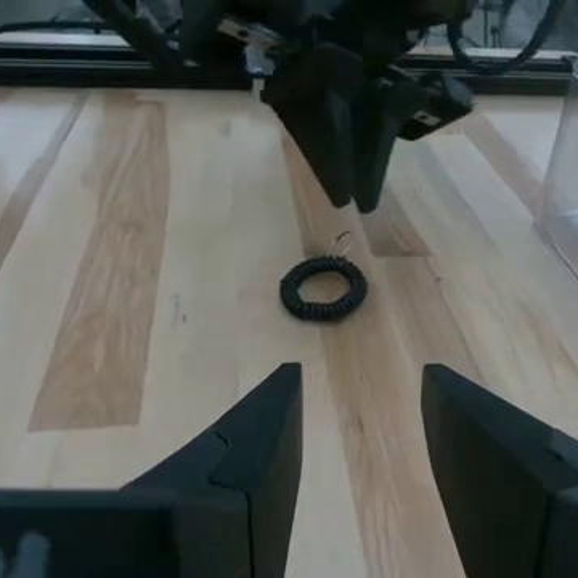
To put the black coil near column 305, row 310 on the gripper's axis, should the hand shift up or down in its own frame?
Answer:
down
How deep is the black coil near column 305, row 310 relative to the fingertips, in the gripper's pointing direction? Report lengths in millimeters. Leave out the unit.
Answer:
162
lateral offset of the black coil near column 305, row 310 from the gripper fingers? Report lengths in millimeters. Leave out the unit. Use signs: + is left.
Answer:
+16
